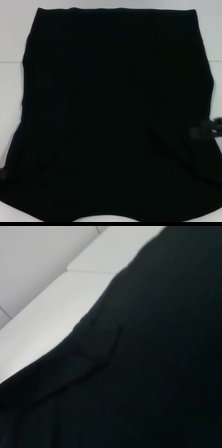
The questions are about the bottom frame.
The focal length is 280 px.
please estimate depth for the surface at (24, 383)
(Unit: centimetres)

~50.3cm

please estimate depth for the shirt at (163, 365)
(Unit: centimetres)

~37.9cm

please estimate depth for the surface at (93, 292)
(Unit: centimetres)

~63.9cm

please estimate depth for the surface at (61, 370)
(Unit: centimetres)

~48.2cm

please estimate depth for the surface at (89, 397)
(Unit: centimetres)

~40.8cm

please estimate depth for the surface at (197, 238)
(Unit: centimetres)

~57.0cm

